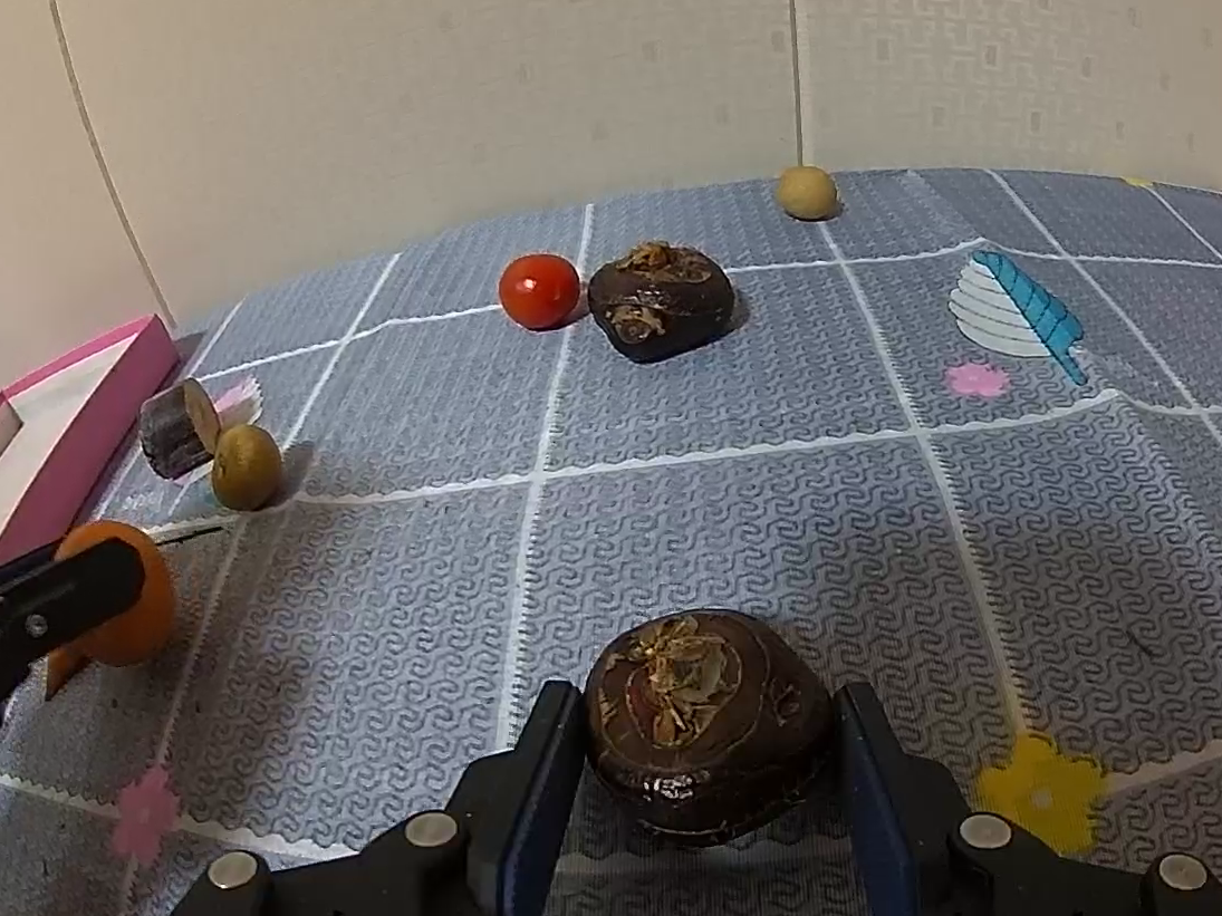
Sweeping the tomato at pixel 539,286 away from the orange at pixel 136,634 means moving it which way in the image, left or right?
right

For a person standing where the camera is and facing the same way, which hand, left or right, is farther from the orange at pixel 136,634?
right

